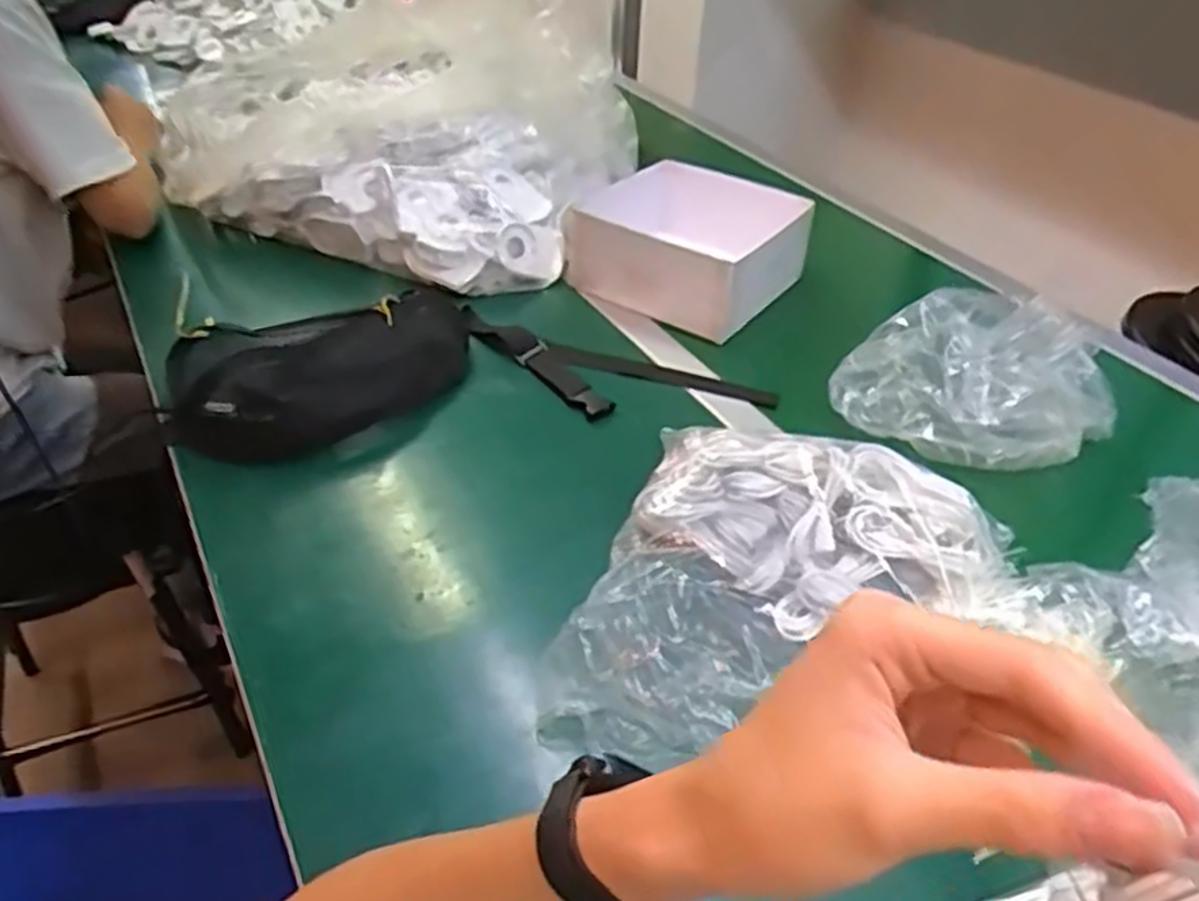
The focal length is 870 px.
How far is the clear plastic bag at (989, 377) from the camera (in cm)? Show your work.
Endpoints: (831, 374), (1115, 422)
Physical size ≈ 25.6 cm
Size in pixels = √((1115 - 831)² + (422 - 374)²) = 288 px
Distance = focal length · physical size / size in pixels = 870 · 25.6 / 288 = 77.3 cm
